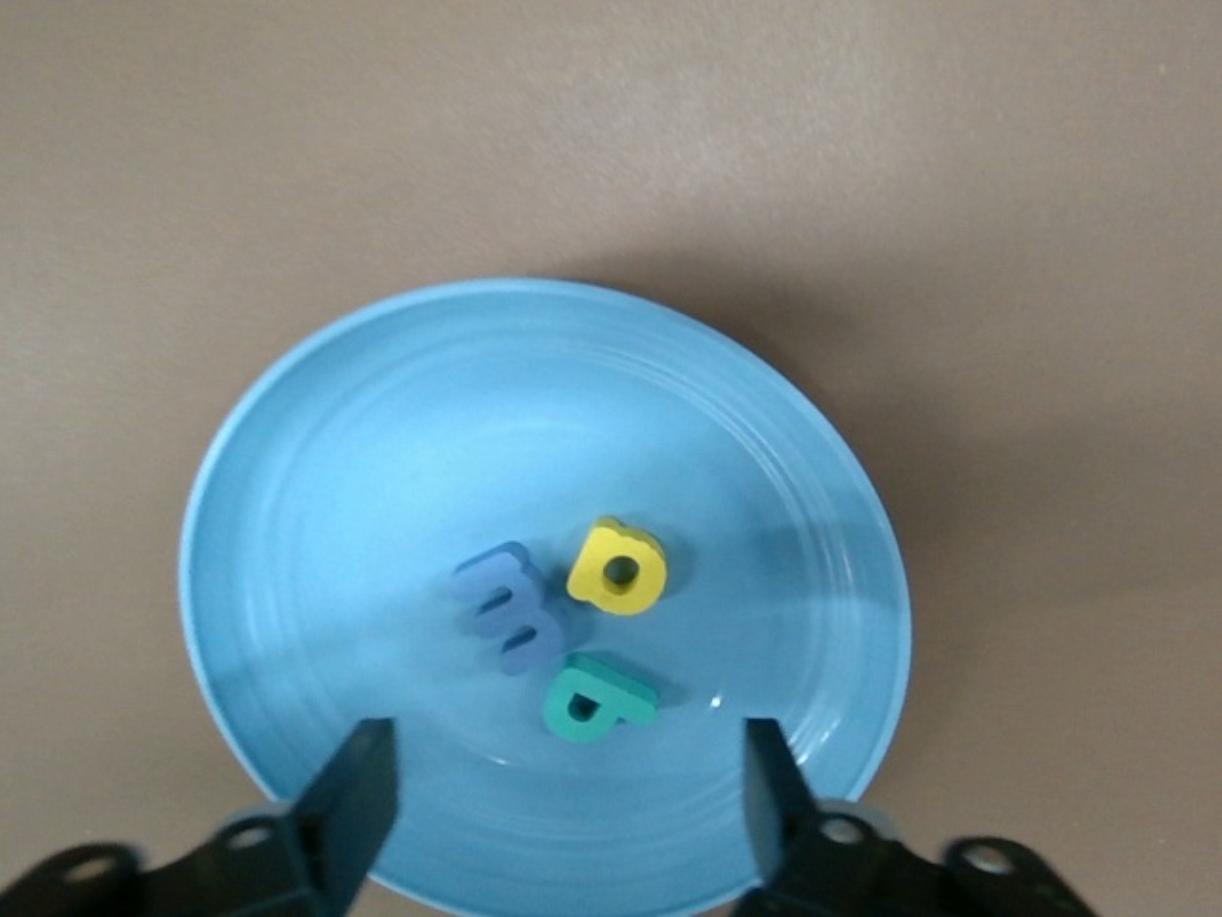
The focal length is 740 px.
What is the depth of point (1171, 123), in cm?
16.9
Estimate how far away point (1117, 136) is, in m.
0.17
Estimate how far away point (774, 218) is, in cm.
18.3
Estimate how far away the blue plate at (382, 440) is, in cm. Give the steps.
Actual size ≈ 19.2 cm
Edges: (180, 597), (907, 597)
Size in pixels = 907 - 180 = 727 px
Depth = focal length × actual size / size in pixels = 740 × 19.2 / 727 = 19.5 cm
